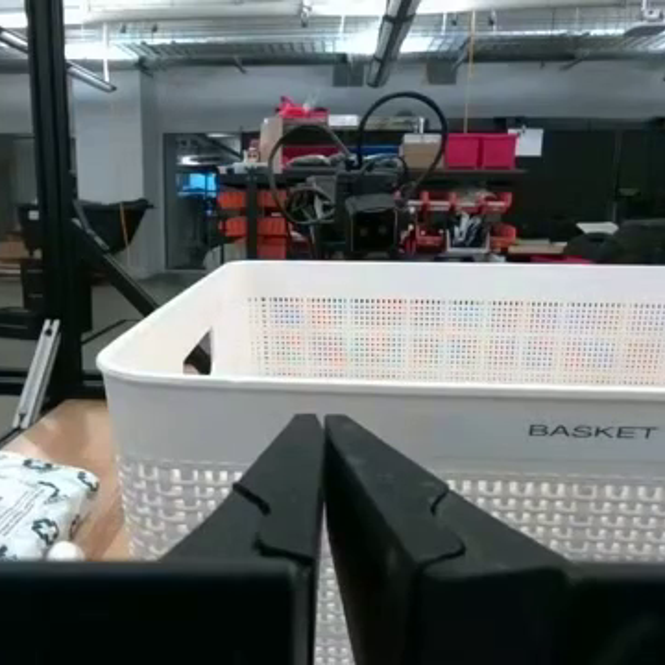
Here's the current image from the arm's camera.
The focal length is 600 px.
### Does the white printed packet located at (0, 508) lie on the left-hand or right-hand side of the gripper?
left

### What is the depth gap between the gripper fingertips and the white printed packet located at (0, 508), along the approach direction only?
approximately 10.2 inches

### How far do you have to raise or lower the gripper, in its own frame, to point straight at the white printed packet located at (0, 508)?
down by 8.2 inches

